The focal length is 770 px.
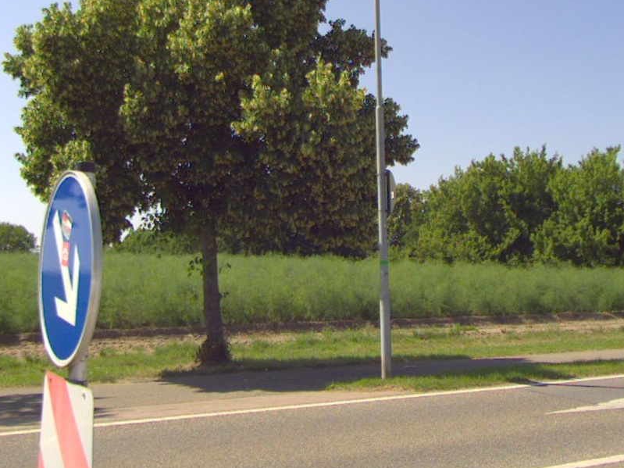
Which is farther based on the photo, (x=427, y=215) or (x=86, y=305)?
(x=427, y=215)

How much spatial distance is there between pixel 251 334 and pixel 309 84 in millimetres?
8293

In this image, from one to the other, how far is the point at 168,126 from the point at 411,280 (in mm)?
13731

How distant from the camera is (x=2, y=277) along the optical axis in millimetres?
21691

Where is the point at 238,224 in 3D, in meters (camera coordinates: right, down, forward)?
(-1.20, -0.14, 12.45)

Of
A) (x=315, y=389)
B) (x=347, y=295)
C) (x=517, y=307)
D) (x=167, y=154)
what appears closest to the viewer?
(x=315, y=389)

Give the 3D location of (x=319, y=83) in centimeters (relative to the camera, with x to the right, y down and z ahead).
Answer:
(10, -209, 1130)

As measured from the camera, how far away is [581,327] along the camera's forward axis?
23131 millimetres

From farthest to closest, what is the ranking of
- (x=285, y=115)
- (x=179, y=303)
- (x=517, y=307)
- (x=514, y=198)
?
(x=514, y=198)
(x=517, y=307)
(x=179, y=303)
(x=285, y=115)

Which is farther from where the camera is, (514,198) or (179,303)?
(514,198)

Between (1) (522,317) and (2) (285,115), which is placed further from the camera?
(1) (522,317)

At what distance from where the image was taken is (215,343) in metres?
14.4

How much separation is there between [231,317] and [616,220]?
2120 inches

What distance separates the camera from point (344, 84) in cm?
1140

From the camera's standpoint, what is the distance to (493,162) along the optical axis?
247ft

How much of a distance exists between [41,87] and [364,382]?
695cm

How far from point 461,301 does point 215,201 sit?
42.6ft

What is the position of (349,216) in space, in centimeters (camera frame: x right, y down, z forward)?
(60, -27, 1248)

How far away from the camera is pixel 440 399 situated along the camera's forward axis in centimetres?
832

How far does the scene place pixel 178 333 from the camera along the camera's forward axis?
19.3 m

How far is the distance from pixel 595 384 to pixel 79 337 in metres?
8.57

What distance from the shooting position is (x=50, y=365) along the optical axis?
15005 mm

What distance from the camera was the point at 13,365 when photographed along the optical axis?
1488cm
